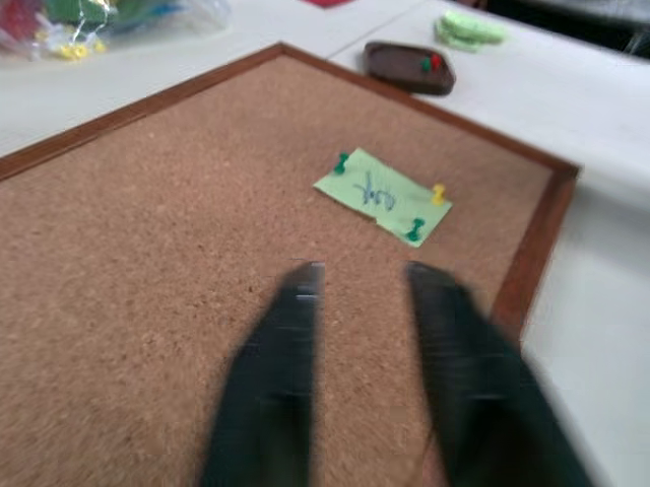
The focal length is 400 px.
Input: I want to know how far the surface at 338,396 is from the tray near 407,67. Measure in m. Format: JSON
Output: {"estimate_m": 0.35}
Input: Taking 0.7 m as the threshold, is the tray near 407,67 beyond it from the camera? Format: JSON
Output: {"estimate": false}
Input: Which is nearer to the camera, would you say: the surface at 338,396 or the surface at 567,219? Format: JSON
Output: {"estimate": "surface at 338,396"}
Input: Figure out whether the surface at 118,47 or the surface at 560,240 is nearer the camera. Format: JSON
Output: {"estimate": "surface at 560,240"}
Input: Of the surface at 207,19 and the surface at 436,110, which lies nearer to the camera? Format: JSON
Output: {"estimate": "surface at 436,110"}
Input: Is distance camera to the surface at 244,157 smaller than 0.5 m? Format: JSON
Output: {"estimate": true}
